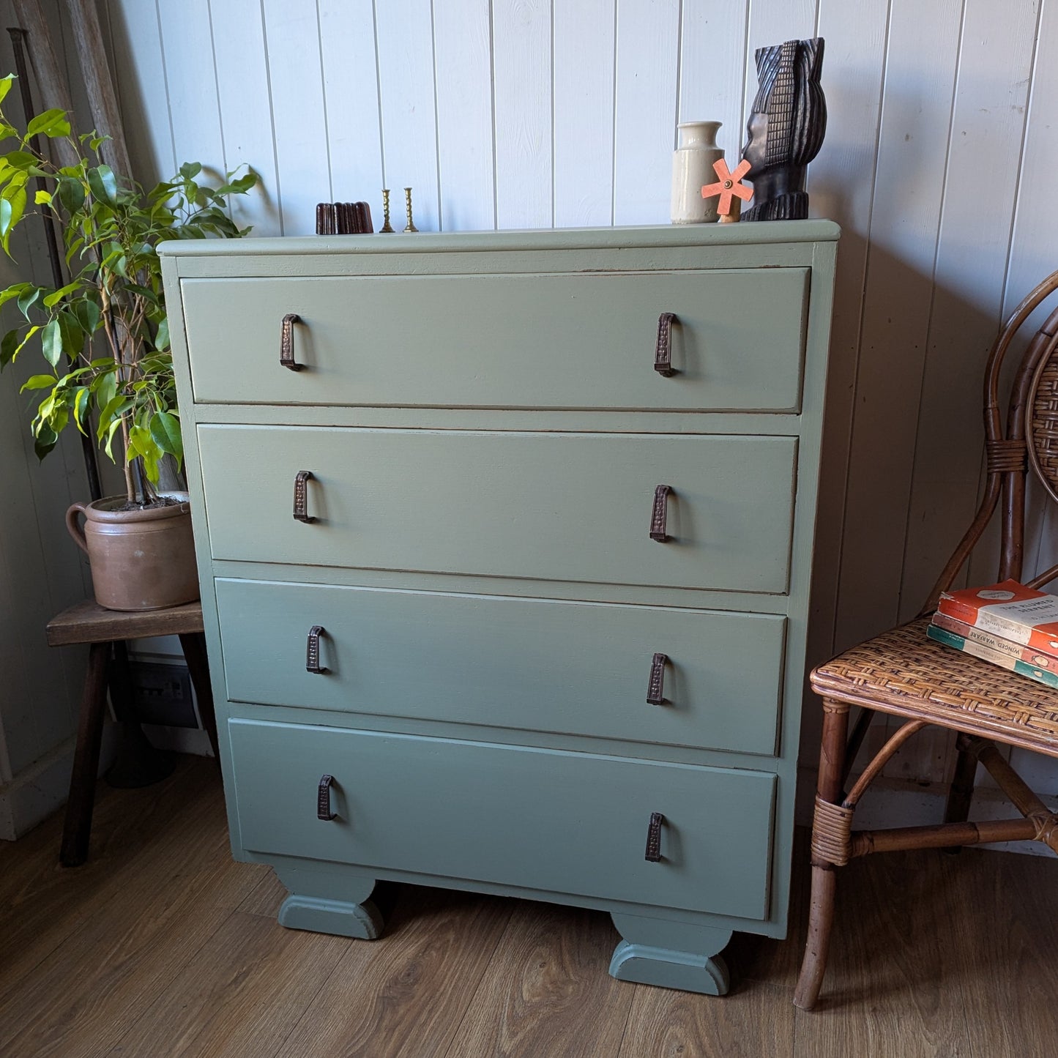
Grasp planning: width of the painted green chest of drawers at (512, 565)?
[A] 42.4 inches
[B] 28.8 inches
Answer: B
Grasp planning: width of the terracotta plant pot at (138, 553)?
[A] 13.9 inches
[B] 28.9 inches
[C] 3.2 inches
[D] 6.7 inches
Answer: D
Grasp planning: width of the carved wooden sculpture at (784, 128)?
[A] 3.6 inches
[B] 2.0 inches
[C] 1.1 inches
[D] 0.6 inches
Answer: A
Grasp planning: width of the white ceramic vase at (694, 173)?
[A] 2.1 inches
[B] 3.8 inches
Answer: A
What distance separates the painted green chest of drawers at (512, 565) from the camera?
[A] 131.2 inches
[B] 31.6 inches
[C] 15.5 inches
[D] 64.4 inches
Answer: D
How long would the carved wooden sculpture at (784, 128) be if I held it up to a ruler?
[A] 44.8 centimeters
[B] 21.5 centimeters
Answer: B
